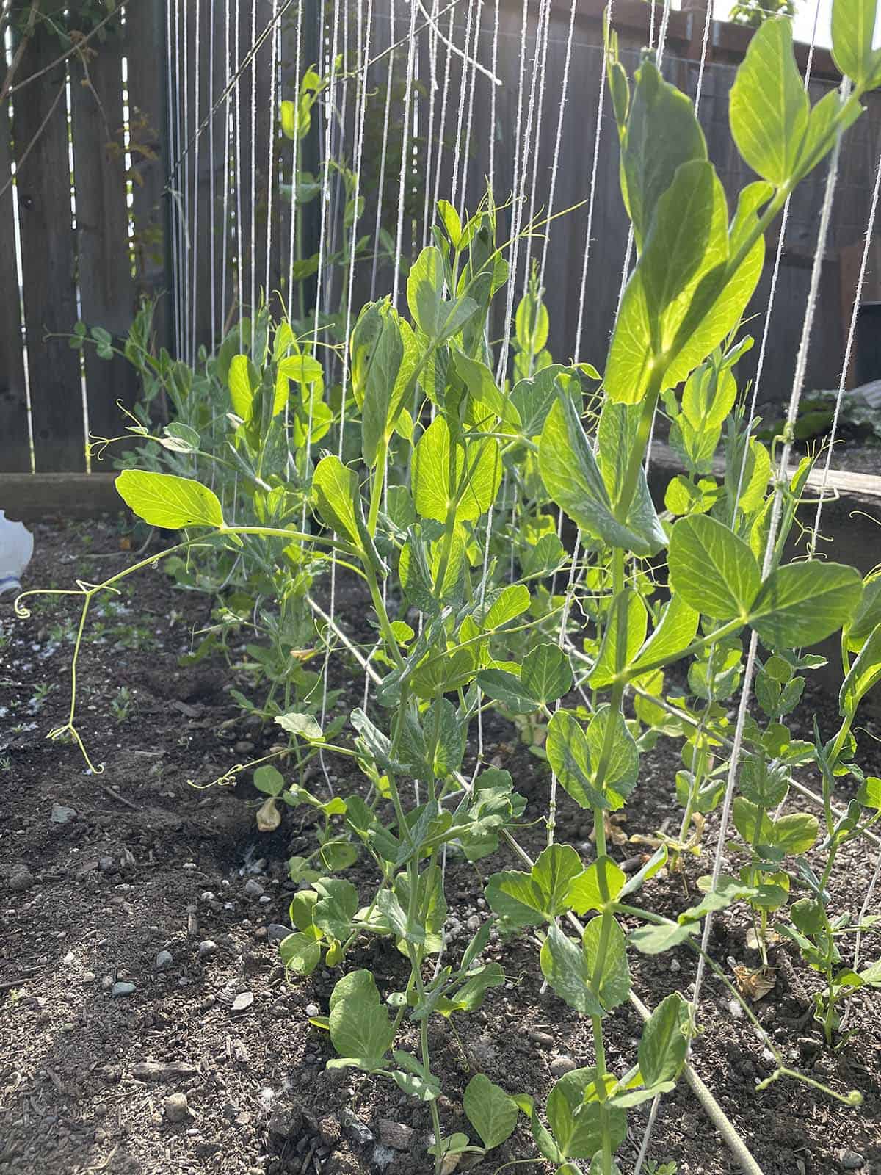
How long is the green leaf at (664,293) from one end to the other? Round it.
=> 0.08m
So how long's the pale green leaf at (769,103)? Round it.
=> 0.05m
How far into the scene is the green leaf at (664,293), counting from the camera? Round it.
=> 0.41m
